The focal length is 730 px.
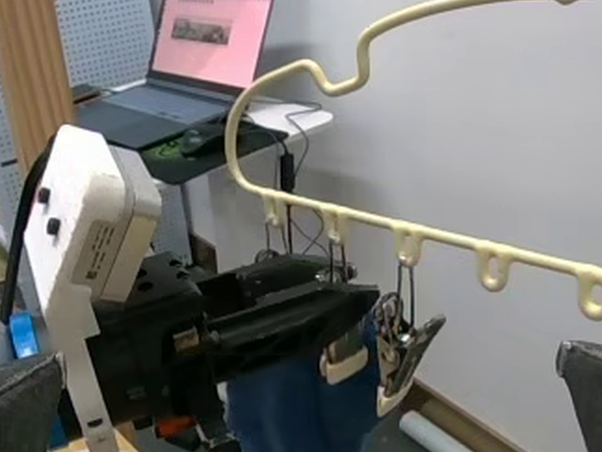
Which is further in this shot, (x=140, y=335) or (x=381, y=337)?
(x=381, y=337)

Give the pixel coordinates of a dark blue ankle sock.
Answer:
(303, 428)

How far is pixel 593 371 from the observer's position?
100mm

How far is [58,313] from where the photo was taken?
0.731 ft

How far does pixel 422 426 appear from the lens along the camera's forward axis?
4.374 feet

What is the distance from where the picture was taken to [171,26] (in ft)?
5.017

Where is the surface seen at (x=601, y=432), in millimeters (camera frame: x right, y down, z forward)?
(40, 28, 97)

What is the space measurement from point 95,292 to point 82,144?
0.047 m

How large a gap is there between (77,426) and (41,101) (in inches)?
14.02

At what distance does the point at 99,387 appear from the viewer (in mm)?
238

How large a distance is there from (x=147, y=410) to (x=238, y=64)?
122.2 centimetres

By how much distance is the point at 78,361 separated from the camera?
0.230 metres

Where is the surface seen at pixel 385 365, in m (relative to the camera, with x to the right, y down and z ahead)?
(0.036, 0.060, 0.308)

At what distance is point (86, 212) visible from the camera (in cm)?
20.8

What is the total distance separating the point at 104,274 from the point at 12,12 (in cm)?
36.2

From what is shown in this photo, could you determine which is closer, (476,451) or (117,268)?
(117,268)

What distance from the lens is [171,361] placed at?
0.252m

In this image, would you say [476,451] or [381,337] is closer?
[381,337]
